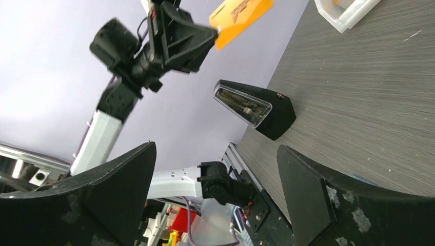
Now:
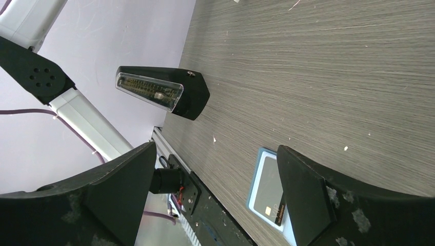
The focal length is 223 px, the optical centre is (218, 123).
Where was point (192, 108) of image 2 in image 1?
[273, 128]
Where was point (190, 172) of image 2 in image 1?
[261, 190]
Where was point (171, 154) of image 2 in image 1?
[243, 169]
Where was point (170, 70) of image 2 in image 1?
[261, 90]
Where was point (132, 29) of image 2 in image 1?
[231, 53]
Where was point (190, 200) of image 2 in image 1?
[257, 217]
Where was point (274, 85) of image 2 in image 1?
[376, 113]
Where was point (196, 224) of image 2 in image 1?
[260, 242]
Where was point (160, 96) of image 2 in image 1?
[249, 111]
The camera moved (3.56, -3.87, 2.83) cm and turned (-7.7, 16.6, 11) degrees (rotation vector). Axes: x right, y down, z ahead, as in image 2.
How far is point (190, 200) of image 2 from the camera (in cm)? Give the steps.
In image 1: (257, 217)
Lens distortion: small
Corrected for the turn = (257, 217) rotated by (7.7, -16.6, -11) degrees = (205, 180)
Shift in y = 180 − 200 = -20 px
Pixels from centre = 180 − 123 = 57 px
Depth = (focal length × move down − pixels from centre × move ahead) / shift = (223 × (-3.87) − 57 × 2.83) / (-20) = (-863.01 − 161.31) / (-20) = -1024.32 / (-20) = 51.2 cm
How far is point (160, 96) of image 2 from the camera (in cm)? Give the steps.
In image 1: (249, 111)
Lens distortion: small
Corrected for the turn = (249, 111) rotated by (7.7, -16.6, -11) degrees = (178, 81)
Shift in x = 178 − 160 = 18 px
Pixels from centre = 178 − 218 = -40 px
Depth = (focal length × move right − pixels from centre × move ahead) / shift = (223 × 3.56 − (-40) × 2.83) / 18 = (793.88 − (-113.2)) / 18 = 907.08 / 18 = 50.4 cm
